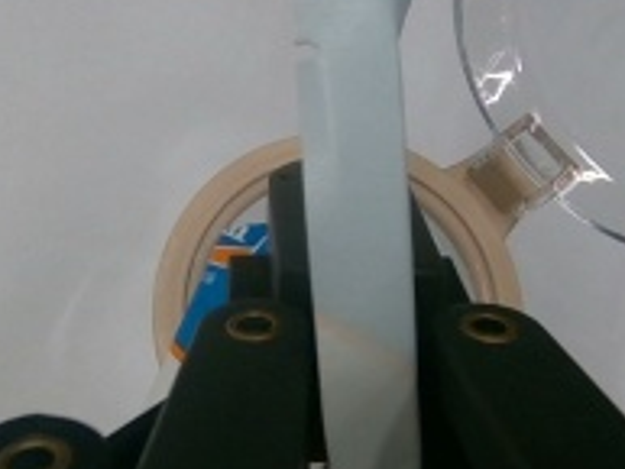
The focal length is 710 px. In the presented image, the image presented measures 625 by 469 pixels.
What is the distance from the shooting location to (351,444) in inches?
2.96

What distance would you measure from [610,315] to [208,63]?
0.174 m

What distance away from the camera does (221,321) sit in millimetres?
81

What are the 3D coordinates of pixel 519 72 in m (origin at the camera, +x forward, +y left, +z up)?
(0.143, -0.042, 0.033)

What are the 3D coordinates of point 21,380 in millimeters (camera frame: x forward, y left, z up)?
(224, 95, -47)

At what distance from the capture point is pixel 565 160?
0.147 metres

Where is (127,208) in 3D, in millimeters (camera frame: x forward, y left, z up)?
(243, 64, 9)

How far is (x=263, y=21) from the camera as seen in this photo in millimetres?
266

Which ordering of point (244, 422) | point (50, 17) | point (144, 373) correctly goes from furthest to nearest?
1. point (50, 17)
2. point (144, 373)
3. point (244, 422)

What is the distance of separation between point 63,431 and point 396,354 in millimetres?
35

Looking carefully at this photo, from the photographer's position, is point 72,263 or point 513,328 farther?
point 72,263

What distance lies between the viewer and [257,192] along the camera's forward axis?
0.154 metres

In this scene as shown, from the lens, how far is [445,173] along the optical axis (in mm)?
161

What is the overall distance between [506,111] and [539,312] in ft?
0.425

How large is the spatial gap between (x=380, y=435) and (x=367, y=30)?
44 millimetres

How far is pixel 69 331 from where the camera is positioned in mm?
230

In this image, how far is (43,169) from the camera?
24.1 centimetres

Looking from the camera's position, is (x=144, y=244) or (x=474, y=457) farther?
(x=144, y=244)

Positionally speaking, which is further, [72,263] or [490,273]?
[72,263]

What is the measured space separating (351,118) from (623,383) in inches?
8.58

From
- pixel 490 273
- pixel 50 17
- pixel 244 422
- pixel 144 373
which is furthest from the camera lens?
pixel 50 17

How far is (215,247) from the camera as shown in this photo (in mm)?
151

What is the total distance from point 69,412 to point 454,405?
18.4 centimetres
